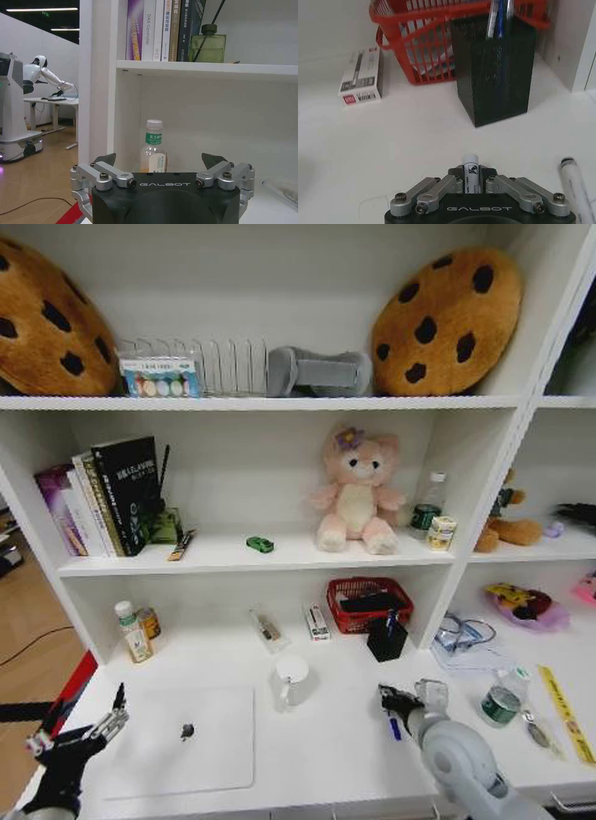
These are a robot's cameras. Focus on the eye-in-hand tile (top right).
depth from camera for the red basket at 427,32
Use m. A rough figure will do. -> Looks like 0.30 meters.
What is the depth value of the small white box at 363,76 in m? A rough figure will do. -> About 0.38 meters.
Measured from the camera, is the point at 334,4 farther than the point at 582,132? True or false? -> True.
